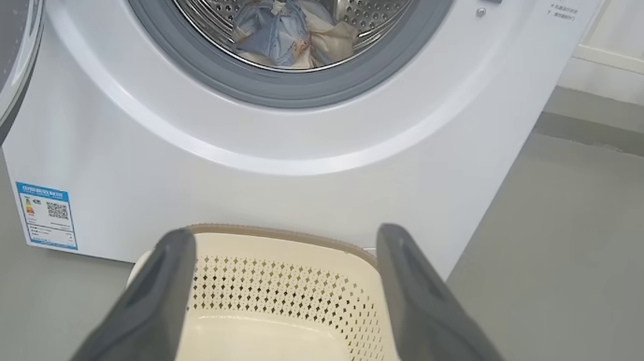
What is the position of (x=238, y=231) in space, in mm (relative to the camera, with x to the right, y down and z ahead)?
(-95, 61, 525)

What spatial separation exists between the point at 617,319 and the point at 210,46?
2.390 ft

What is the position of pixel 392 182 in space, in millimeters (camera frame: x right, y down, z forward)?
(76, 4, 504)

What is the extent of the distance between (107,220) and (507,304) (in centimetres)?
57.5

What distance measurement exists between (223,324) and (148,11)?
1.224 ft

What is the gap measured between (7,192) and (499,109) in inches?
26.46

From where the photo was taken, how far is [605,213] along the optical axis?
98.7 centimetres

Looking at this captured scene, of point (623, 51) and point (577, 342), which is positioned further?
point (623, 51)

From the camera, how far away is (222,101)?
0.46 meters

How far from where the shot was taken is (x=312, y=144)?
492mm

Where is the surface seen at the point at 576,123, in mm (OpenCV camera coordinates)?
(682, -151, 1250)

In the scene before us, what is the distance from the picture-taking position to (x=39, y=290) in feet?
1.79

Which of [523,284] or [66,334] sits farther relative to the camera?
[523,284]

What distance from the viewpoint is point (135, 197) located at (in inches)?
20.29

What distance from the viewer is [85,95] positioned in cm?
43.6

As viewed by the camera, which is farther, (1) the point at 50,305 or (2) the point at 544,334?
(2) the point at 544,334

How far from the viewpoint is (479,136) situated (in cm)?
46.8

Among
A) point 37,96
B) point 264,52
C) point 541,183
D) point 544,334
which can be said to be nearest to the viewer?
point 37,96

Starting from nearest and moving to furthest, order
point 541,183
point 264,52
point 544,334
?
point 264,52
point 544,334
point 541,183

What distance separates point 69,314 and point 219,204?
222mm

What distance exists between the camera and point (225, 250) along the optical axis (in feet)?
1.75

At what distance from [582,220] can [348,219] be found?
0.64m

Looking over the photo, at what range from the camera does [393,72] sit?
444 mm
